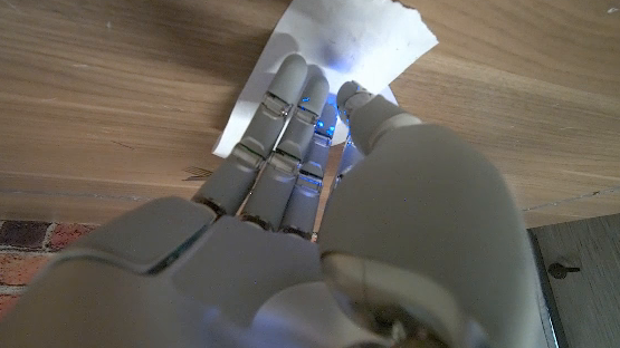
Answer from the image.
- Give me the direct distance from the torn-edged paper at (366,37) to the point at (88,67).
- approx. 17.1 cm
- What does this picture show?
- A grey robotic hand with jointed fingers reaches over a piece of white paper against a wooden surface, with some brick visible at the lower left.
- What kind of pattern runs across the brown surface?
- wood grain
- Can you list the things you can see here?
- robot hand, white paper, wooden surface, bricks, grey panel
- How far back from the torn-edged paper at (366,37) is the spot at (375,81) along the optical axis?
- approx. 2.9 cm
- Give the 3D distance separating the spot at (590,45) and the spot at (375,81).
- approx. 12.2 cm
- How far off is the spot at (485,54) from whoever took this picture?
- approx. 14.8 cm
